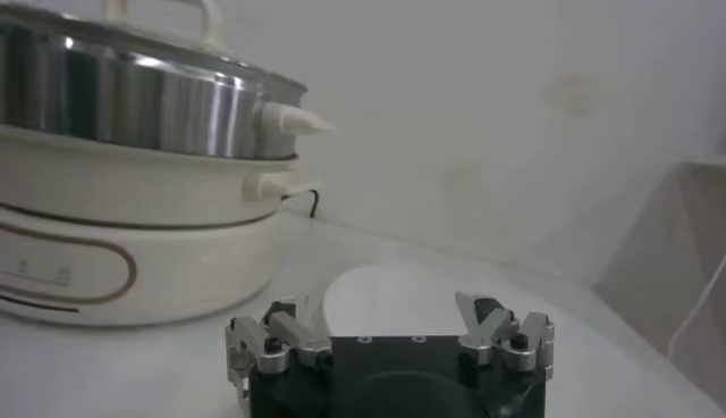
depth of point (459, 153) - 666 mm
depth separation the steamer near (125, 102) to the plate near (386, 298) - 195 mm
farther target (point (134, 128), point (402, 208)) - point (402, 208)
